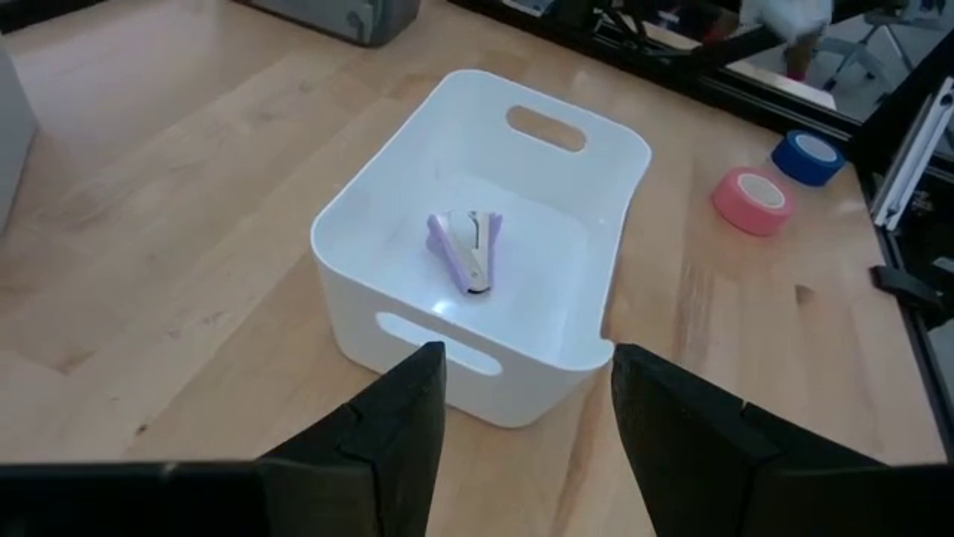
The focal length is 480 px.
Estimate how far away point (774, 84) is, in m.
0.615
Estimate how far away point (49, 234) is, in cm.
26.5
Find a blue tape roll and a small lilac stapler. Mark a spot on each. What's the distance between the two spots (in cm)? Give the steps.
Blue tape roll: at (810, 161), depth ≈ 47.3 cm
Small lilac stapler: at (462, 237), depth ≈ 31.0 cm
Difference in the image plane ≈ 34.8 cm
Depth difference = 47.3 - 31.0 = 16.3 cm
Distance = √(difference in the image plane² + depth difference²) = √(34.8² + 16.3²) = 38.4 cm
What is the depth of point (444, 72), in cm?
46.9
